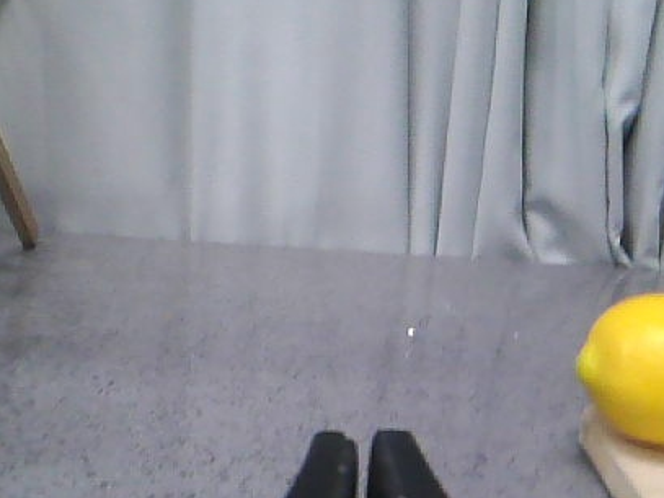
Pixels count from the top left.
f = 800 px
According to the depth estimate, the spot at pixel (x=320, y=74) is 0.678 metres from the camera.
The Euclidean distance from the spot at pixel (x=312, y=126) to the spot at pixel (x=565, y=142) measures 0.219 metres.
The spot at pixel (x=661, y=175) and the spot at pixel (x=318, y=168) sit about 0.301 metres from each other.
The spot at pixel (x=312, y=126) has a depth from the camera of 0.690 metres.
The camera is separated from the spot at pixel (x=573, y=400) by 0.436 metres.
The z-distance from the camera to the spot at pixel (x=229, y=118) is 0.701 metres.
